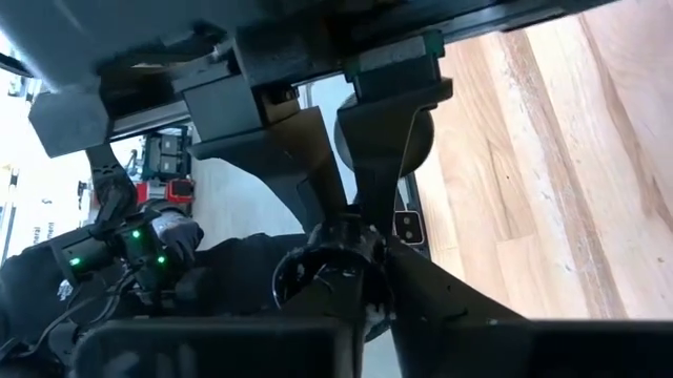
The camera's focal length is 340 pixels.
is the point at x=568, y=258 further away than 70 cm from cam
(yes/no)

No.

Would the point at x=654, y=95 be farther from the viewpoint than the point at x=313, y=44? (yes/no)

Yes.

Could you estimate how far the point at x=124, y=88 is from the camera?

10.7 cm.

How far does the camera sit from the point at x=508, y=17?

9.0 cm.

